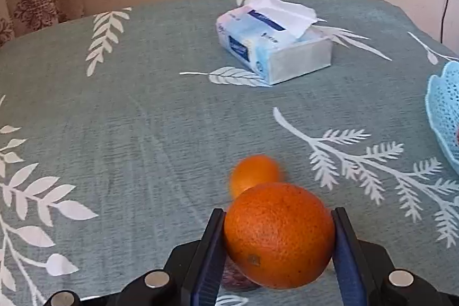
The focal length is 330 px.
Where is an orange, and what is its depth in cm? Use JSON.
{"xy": [279, 234], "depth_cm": 9.8}
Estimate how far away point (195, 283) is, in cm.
7.5
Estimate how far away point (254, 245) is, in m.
0.097
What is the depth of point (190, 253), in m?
0.089
